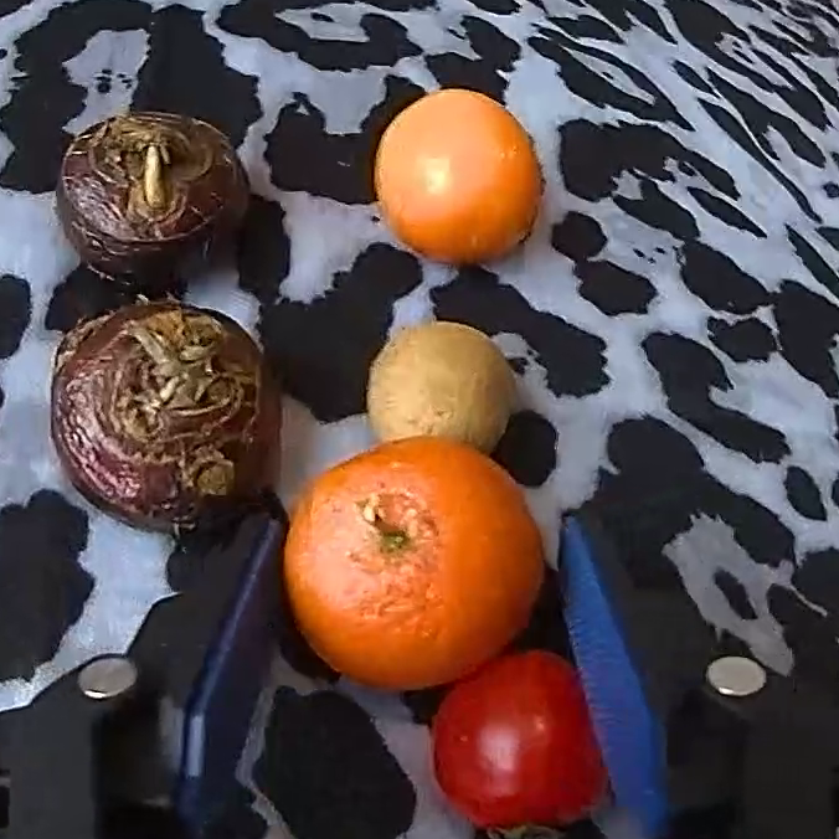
> In a NumPy image array indexed as img[row, col] with row 0 at the top, is the row index of the red fruit seen at (519, 742) smaller than that of the smaller orange seen at (454, 174)?
A) no B) yes
A)
> In a depth map coloured red for near and blue for far, would the red fruit seen at (519, 742) be redder than the smaller orange seen at (454, 174)?
A) yes B) no
A)
